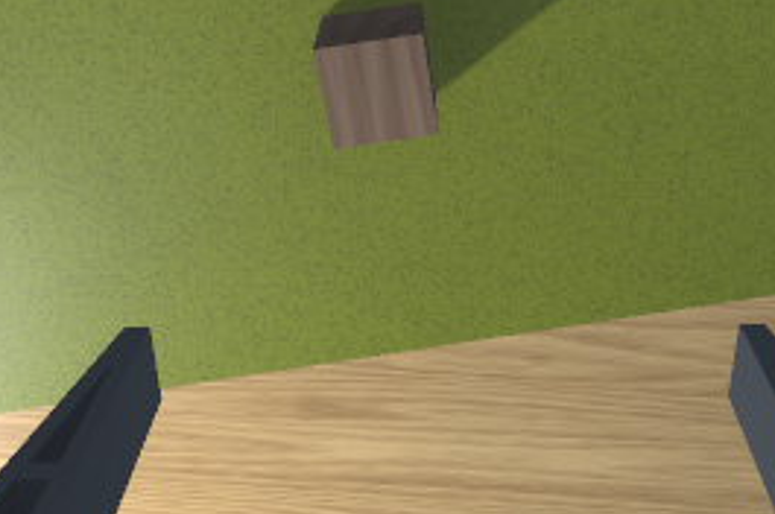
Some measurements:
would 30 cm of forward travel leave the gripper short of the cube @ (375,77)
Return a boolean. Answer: False
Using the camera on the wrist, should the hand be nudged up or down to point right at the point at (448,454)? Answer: Down.
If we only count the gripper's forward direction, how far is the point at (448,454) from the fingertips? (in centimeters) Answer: 20.0 cm.
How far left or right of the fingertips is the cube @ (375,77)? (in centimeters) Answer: Left: 2.0 cm.
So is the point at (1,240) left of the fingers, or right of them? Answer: Left.
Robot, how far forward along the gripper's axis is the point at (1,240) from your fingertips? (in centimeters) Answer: 19.1 cm.
